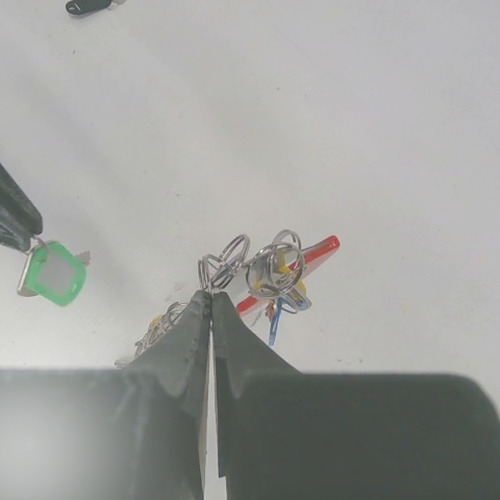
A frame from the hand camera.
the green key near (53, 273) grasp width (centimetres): 2.3
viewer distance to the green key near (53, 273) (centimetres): 16.1
